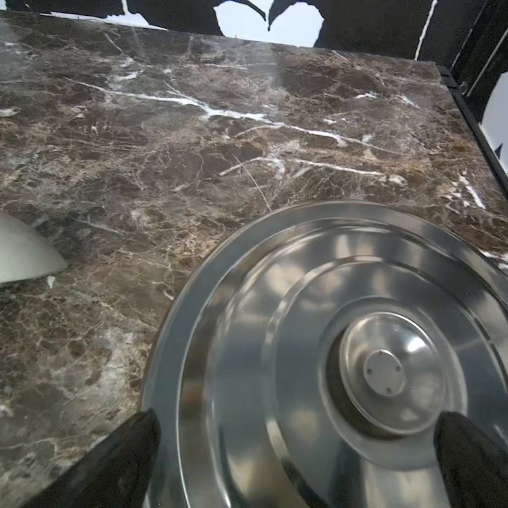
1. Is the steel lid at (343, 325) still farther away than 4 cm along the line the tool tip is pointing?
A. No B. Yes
B
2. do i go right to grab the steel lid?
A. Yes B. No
A
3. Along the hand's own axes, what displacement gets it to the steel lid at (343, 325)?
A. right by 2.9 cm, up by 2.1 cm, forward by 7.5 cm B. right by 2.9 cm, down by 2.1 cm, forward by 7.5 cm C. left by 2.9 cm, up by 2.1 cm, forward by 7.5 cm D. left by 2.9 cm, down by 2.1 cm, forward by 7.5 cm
B
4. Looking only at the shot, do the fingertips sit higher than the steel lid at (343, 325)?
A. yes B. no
B
